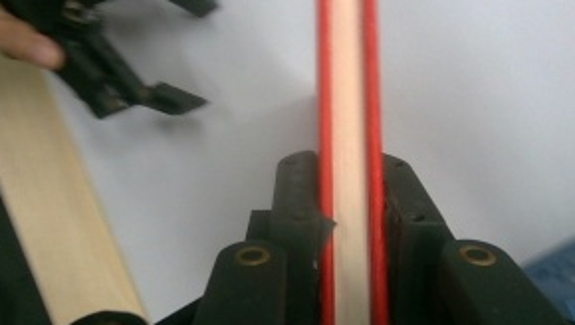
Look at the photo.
**Between the point at (449,298) and the point at (276,82), which is at greater depth?**
the point at (276,82)

**Between the point at (234,42) and the point at (431,250), which is at greater depth?**
the point at (234,42)

**Between the point at (302,165) and the point at (102,52), which is at greater depth?**
the point at (102,52)

**Quick check: how far is the point at (449,298) from the point at (431,250)?**
~0.4 inches

**What is the distance between the camera and the point at (48,155)?**
~13.0 inches

**How far is the point at (276,82) to the point at (48,155)?**
~7.2 inches

